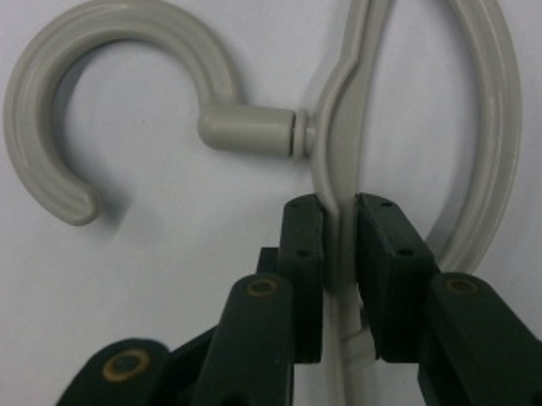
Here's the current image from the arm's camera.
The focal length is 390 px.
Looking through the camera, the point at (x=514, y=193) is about 0.100 m away.
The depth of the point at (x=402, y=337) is 0.074 m.
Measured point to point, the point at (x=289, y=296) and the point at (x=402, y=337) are 0.026 m apart.
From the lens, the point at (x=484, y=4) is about 0.085 m away.
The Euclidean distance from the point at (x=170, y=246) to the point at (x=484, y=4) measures 0.108 m.
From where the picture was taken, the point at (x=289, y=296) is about 0.066 m away.
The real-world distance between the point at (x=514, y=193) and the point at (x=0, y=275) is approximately 0.159 m.
